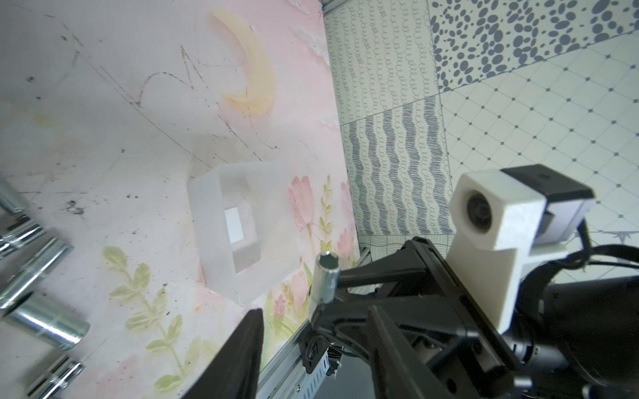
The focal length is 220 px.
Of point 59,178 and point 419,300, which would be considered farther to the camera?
point 59,178

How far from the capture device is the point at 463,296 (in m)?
0.146

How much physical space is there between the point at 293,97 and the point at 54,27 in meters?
0.343

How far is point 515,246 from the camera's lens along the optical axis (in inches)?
4.27

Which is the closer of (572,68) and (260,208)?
(260,208)

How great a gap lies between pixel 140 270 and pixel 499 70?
75.3 centimetres

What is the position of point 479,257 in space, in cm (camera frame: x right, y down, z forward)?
(9.9, 3.6, 13.5)

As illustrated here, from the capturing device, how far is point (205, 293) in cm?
27.9

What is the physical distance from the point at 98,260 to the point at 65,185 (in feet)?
0.216

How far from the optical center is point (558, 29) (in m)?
0.460

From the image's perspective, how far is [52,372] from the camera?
0.165 meters

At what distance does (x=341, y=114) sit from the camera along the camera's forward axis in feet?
2.431

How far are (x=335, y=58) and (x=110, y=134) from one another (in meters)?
0.674

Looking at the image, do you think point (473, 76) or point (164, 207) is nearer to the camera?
point (164, 207)

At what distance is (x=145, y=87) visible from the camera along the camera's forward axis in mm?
246

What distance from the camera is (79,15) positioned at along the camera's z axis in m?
0.206

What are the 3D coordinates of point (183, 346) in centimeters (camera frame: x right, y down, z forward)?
(-14.8, 16.1, 25.2)

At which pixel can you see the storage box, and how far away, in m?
(207, 207), 0.246 m
